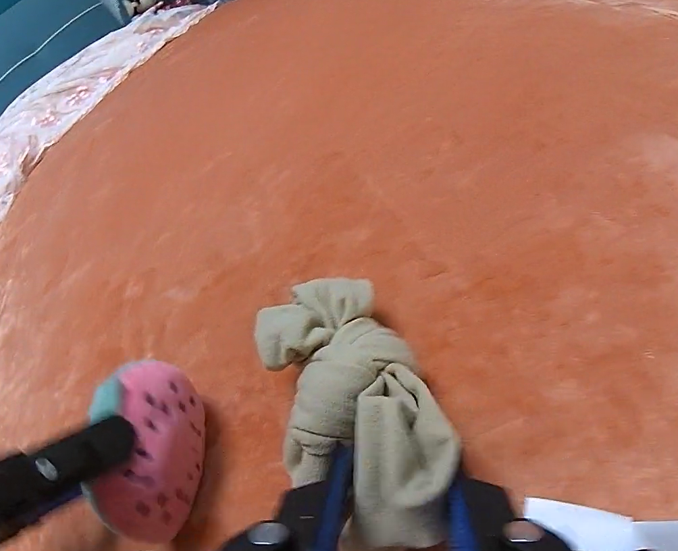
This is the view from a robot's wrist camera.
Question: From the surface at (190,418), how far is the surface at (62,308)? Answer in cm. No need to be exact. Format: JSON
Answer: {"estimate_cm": 24}

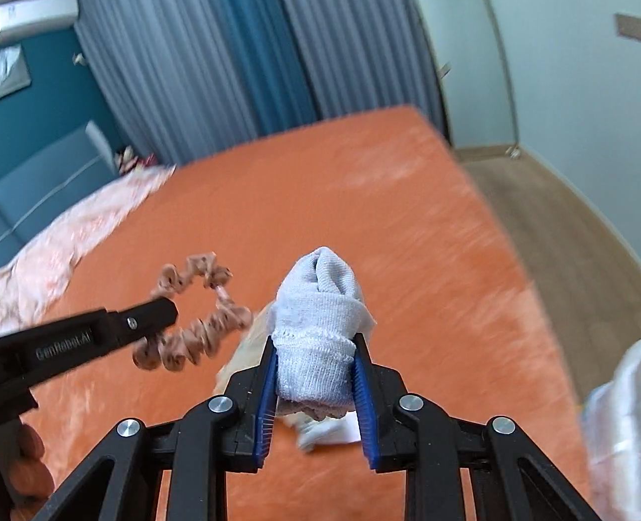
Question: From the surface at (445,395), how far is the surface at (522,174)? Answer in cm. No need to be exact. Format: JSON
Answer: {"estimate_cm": 173}

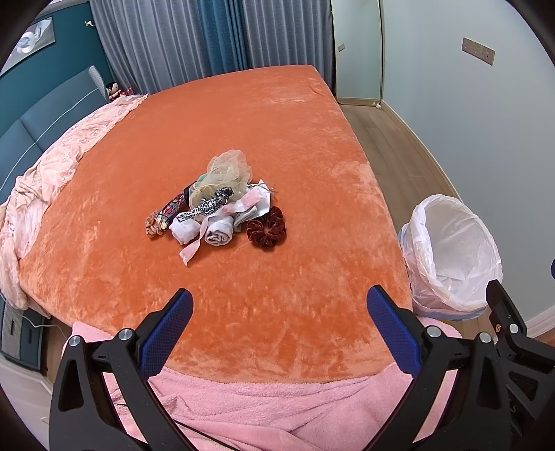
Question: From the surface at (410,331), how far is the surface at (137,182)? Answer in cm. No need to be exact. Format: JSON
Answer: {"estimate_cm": 72}

